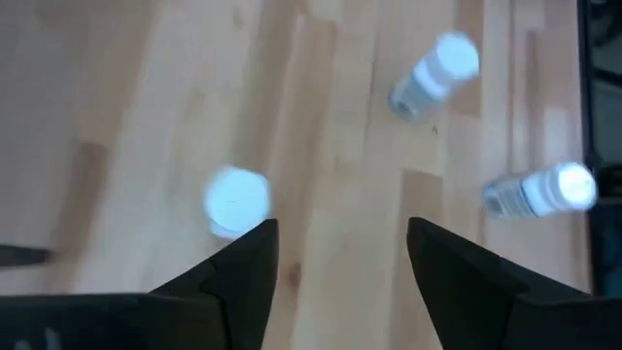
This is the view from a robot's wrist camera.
Where would the white bottle at (448, 67) land, top or bottom, once the image is given a quarter-turn clockwise? Return JSON. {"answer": "bottom"}
To check whether a tray fits between them, you run a ruler from the white bottle at (448, 67) toward the white cap at (236, 195). Which way in the picture does it point, left or right? Return JSON. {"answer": "left"}
Would pushing the white cap at (236, 195) toward the gripper mean moving it rightward in the camera's view? Return JSON. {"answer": "yes"}
